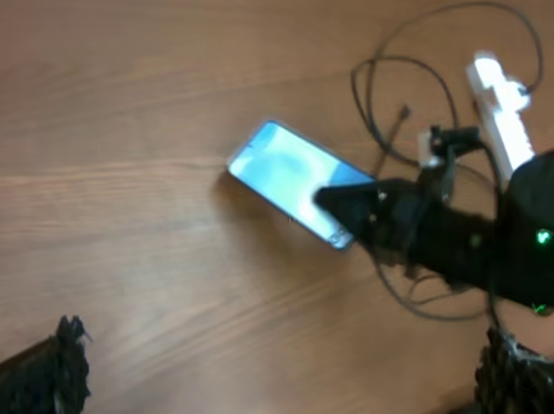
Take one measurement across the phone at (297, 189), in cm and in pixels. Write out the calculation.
Physical size ≈ 7.5 cm
Edge pixels: (283, 211), (324, 150)
Size in the image = sqrt((324 - 283)^2 + (211 - 150)^2) = 73 px
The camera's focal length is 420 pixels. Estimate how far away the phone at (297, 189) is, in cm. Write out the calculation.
Depth = focal length * physical size / size in the image = 420 * 7.5 / 73 = 43.2 cm
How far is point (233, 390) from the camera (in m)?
0.43
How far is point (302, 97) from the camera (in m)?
0.56
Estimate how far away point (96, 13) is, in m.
0.48
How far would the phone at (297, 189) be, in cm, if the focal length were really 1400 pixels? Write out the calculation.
Depth = focal length * physical size / size in the image = 1400 * 7.5 / 73 = 143.8 cm
